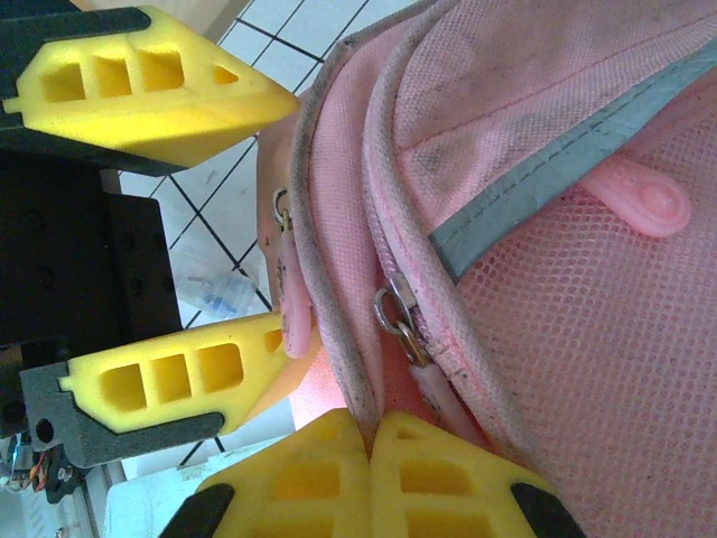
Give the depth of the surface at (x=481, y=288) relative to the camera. 9.8 centimeters.
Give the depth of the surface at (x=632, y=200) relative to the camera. 11.0 centimeters.
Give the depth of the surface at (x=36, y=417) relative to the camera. 10.7 centimeters.
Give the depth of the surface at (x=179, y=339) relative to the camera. 10.4 centimeters.
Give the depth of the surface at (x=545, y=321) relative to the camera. 9.9 centimeters.
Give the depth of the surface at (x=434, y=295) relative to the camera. 8.0 centimeters.
